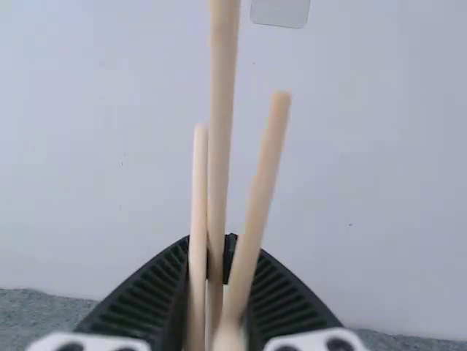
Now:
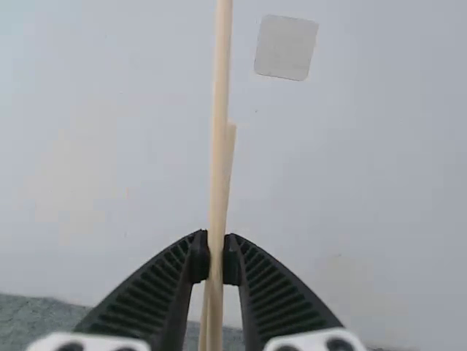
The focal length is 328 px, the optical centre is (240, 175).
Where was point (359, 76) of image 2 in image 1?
out of view
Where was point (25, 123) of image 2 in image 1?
out of view
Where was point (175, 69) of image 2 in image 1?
out of view
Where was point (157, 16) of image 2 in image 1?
out of view
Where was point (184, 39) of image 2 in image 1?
out of view
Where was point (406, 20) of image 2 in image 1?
out of view
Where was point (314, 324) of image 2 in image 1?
on the gripper
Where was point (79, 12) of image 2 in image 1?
out of view
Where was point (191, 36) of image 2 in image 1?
out of view
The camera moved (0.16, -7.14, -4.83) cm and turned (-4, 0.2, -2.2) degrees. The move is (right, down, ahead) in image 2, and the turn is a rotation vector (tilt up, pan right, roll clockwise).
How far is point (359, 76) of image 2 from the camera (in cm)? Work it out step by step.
In image 1: out of view, so can't triangulate
Depth by eye: about 36.8 cm
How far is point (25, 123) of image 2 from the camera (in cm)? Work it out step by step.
In image 1: out of view, so can't triangulate
Depth by eye: about 41.3 cm
